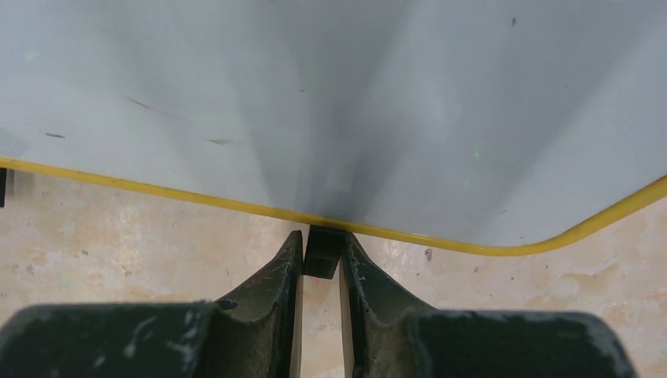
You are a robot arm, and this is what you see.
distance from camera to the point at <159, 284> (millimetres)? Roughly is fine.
about 166 mm
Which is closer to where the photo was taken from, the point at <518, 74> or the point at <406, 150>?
the point at <518, 74>
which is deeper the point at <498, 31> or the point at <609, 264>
the point at <609, 264>
